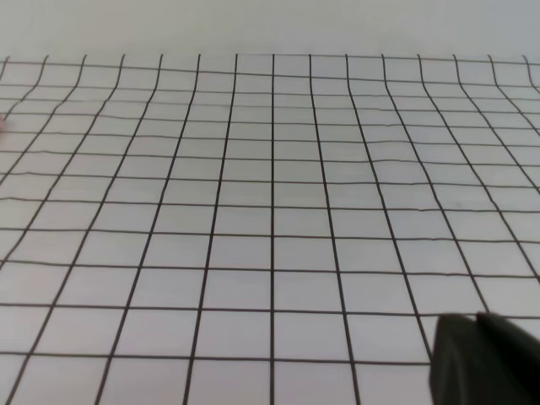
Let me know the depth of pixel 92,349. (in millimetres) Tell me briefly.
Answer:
Estimated at 346 mm.
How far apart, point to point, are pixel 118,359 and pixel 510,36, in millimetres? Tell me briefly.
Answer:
Straight line: 664 mm.
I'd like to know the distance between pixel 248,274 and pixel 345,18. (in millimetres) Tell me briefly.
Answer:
Around 428 mm.
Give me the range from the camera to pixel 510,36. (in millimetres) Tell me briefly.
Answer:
Somewhere near 708 mm.
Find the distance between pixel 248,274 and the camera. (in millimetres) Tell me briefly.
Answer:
About 409 mm.
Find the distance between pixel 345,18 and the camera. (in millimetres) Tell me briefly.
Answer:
Around 681 mm.
